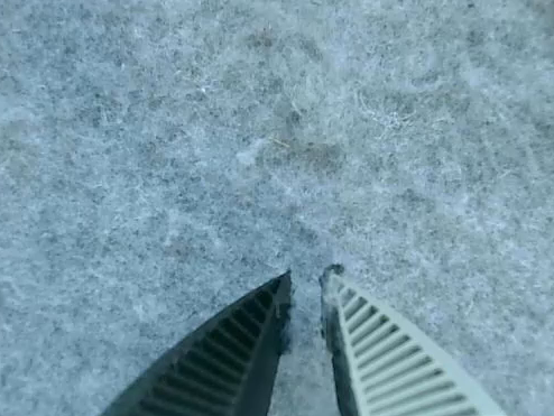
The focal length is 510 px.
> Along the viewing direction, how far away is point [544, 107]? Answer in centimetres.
12.7
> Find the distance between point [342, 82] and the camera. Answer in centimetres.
13.5
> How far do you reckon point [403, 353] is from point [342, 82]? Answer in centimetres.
7.3
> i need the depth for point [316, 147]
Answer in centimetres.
13.5
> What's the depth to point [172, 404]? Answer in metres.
0.089
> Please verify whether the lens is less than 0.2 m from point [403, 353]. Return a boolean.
True
